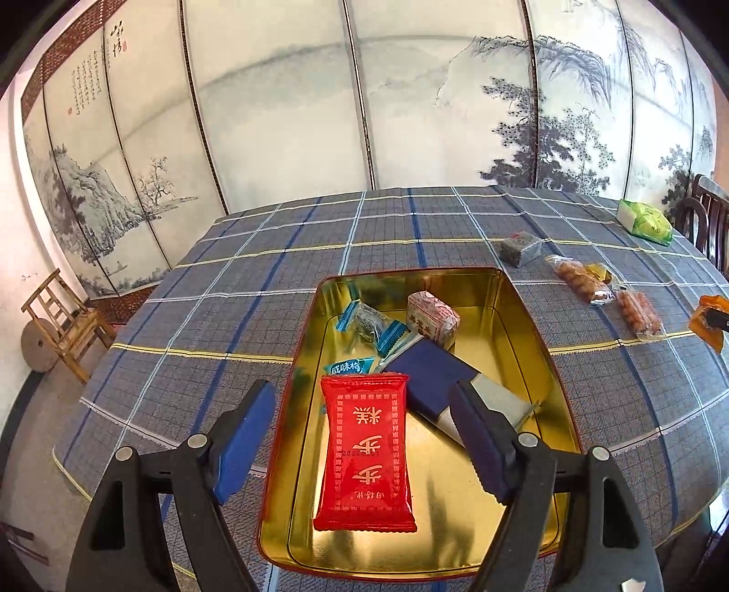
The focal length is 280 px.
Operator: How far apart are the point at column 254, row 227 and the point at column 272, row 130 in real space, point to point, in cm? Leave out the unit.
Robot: 35.1
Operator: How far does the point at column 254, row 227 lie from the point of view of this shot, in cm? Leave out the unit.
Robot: 55.2
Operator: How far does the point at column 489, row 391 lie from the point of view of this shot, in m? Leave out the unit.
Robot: 0.182
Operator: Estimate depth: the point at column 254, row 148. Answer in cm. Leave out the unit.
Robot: 68.9
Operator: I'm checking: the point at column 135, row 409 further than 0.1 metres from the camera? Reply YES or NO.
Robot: YES.
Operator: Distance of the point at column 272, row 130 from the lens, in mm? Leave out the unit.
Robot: 653
